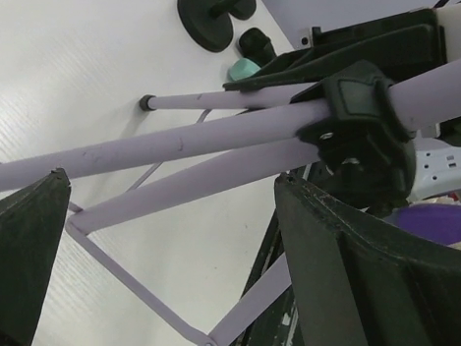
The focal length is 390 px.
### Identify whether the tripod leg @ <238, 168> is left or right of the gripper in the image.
Right.

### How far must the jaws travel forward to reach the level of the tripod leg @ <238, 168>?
~2.9 centimetres.

